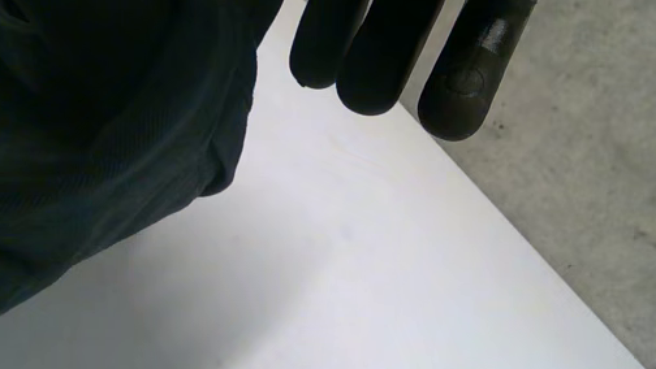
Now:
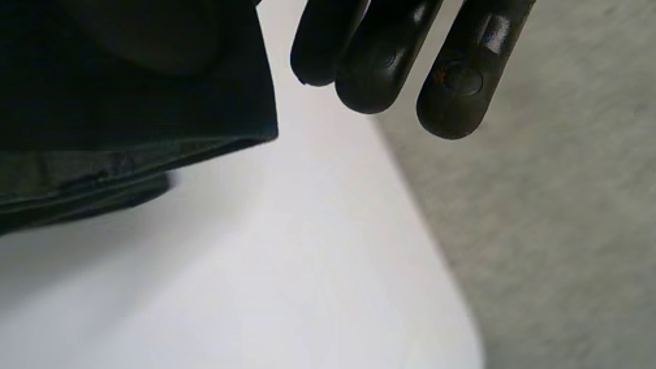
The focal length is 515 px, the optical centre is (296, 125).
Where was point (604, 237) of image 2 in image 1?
out of view
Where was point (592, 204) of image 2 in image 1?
out of view
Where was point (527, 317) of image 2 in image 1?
out of view
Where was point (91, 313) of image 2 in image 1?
out of view
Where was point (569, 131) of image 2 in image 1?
out of view
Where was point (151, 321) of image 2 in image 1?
out of view
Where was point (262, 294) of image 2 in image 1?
out of view
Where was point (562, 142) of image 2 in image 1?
out of view
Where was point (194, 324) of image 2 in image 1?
out of view
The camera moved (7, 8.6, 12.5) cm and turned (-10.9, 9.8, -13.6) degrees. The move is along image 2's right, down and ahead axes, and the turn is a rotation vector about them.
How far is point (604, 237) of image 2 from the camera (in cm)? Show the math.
Same point in image 1: out of view, so can't triangulate
Estimated depth ≈ 53.3 cm
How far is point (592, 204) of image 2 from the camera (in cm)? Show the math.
Same point in image 1: out of view, so can't triangulate
Estimated depth ≈ 53.1 cm
